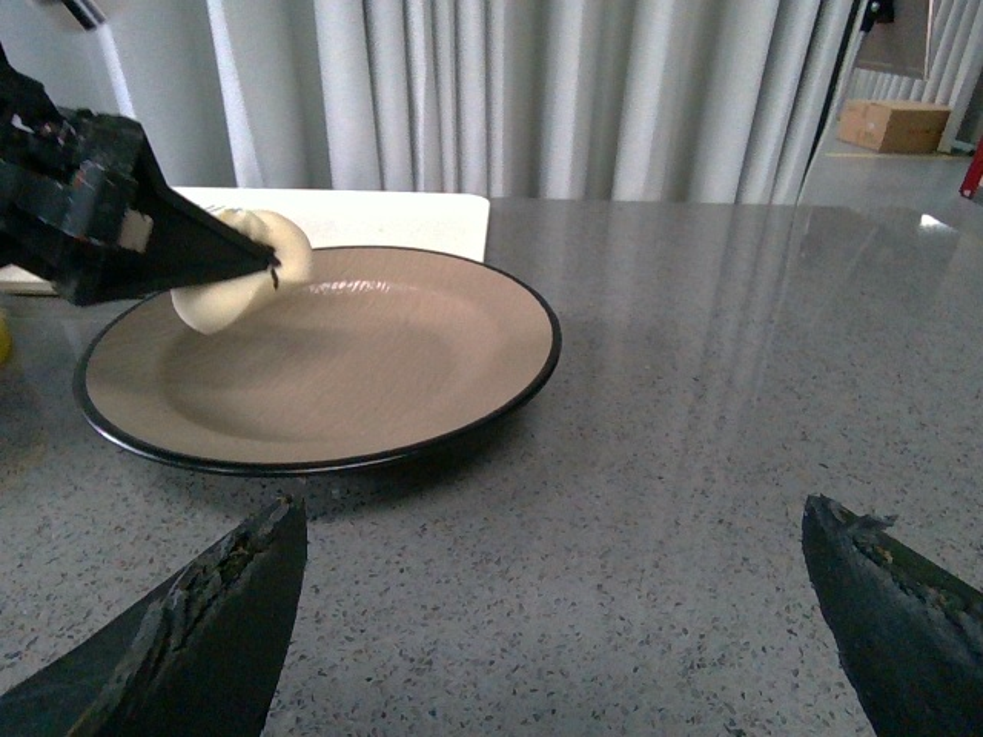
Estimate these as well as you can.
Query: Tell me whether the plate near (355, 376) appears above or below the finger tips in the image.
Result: Above
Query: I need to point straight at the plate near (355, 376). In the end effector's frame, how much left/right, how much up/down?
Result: Left: 8.1 cm, down: 9.4 cm
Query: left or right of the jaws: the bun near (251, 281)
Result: Left
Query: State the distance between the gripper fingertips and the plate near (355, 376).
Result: 24.0 cm
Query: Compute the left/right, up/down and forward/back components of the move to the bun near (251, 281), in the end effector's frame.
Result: Left: 12.1 cm, down: 3.5 cm, forward: 19.2 cm
